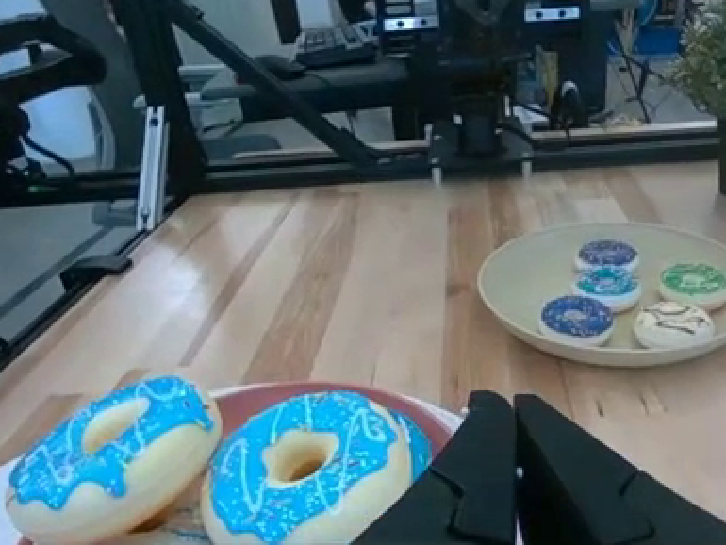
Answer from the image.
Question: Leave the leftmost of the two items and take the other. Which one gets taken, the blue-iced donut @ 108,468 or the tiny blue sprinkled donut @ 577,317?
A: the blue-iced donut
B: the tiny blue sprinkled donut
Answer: B: the tiny blue sprinkled donut

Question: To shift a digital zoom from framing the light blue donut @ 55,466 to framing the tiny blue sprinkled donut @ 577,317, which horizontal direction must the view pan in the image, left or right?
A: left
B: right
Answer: B: right

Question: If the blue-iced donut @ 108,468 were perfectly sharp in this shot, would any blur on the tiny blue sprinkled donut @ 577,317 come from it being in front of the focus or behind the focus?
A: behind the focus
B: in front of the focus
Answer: A: behind the focus

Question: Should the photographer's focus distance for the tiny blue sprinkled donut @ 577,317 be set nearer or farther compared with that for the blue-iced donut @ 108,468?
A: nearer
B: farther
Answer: B: farther

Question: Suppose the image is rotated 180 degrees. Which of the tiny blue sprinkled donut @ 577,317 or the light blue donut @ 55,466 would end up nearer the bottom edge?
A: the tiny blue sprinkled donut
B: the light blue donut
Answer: A: the tiny blue sprinkled donut

